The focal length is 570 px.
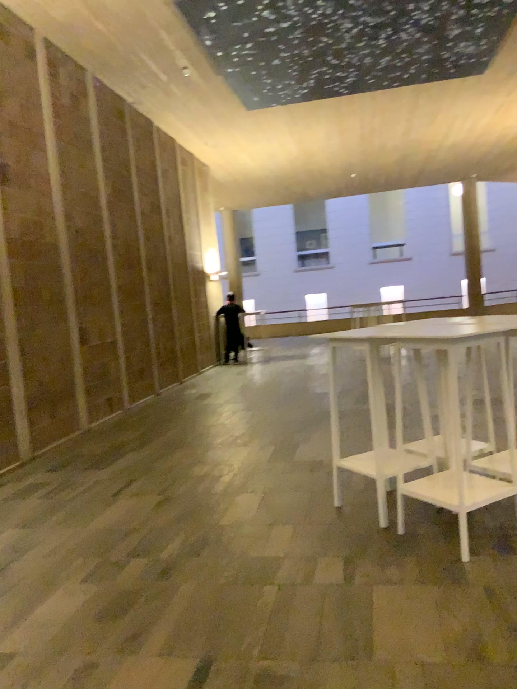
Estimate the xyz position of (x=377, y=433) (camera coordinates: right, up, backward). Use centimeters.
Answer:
(81, -65, -386)

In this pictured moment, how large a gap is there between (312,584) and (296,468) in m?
1.91

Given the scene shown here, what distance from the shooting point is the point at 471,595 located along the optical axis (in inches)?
103

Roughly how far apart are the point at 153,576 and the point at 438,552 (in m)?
1.54

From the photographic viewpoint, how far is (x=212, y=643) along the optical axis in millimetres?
2436

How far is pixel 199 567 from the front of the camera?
10.3 feet

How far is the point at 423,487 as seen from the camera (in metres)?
3.31

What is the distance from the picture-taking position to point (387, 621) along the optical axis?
2459mm

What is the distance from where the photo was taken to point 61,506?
4375 millimetres

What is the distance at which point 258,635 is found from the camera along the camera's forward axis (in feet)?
8.07

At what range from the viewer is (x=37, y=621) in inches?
108

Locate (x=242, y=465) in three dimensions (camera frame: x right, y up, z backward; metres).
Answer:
(-0.13, -1.12, -4.97)

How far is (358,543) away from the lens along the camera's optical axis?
3.28 m

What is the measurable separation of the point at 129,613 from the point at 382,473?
165 centimetres

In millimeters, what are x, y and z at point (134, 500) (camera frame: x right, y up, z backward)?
(-933, -1245, -4352)
